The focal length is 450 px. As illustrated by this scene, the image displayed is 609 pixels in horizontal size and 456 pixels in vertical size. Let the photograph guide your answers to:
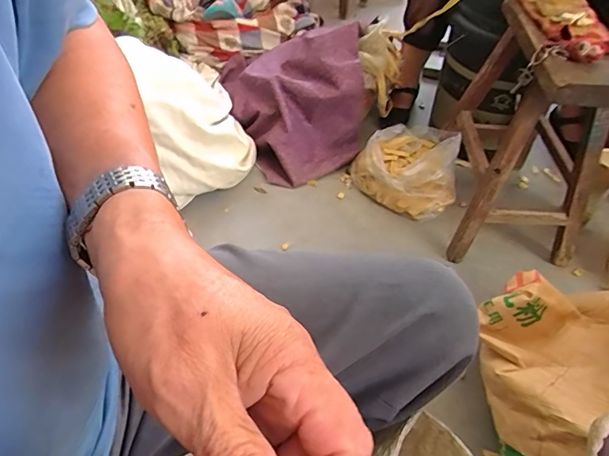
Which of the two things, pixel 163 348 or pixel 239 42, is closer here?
pixel 163 348

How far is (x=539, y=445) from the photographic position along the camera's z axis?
0.582 meters

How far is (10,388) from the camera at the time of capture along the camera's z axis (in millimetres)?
210

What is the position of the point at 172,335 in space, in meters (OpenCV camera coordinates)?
(-0.046, 0.037, 0.155)

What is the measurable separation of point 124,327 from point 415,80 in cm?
136.6

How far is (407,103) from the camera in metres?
1.366

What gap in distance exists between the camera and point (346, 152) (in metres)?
1.184

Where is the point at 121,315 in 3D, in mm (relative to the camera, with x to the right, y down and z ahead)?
(-66, 31, 162)

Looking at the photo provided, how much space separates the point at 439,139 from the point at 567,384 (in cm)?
70.0

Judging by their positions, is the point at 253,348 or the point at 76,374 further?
the point at 76,374

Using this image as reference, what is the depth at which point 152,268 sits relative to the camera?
6.70 inches

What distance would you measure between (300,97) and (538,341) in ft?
2.580

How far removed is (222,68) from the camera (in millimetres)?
1498

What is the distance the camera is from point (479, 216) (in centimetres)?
91.2

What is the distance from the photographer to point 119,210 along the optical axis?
0.643 feet

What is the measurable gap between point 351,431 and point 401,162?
102.0 cm

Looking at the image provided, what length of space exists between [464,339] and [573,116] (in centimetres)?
117.9

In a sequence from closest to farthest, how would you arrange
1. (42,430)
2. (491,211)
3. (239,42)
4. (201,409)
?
(201,409) < (42,430) < (491,211) < (239,42)

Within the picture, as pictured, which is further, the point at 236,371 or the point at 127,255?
the point at 127,255

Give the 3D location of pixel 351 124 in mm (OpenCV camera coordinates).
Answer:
(121, -269, 1169)

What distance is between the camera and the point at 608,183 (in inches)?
38.53

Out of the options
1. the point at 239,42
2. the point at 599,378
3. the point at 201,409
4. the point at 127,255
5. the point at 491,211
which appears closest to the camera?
the point at 201,409

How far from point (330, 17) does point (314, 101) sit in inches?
37.81
